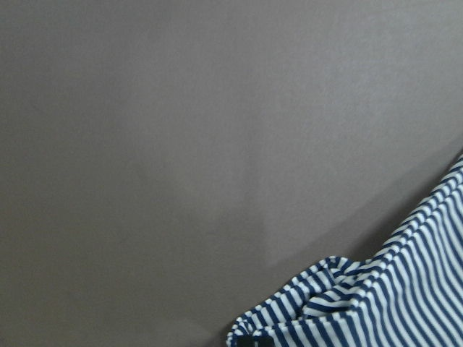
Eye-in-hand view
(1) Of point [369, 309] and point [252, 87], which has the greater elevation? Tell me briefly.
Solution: Of point [369, 309] and point [252, 87], point [369, 309] is higher.
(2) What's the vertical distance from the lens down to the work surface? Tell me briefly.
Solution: The camera is 0.186 m above the work surface.
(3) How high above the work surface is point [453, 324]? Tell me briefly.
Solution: Measured up from the work surface, point [453, 324] is at 0.018 m.
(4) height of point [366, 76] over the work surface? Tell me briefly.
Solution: Point [366, 76] is 0.000 m above the work surface.
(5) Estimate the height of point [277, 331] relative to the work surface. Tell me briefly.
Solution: Relative to the work surface, the height of point [277, 331] is 0.021 m.
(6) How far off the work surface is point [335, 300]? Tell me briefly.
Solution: Relative to the work surface, the height of point [335, 300] is 0.020 m.
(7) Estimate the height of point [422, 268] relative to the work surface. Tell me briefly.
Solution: Point [422, 268] is 0.019 m above the work surface.
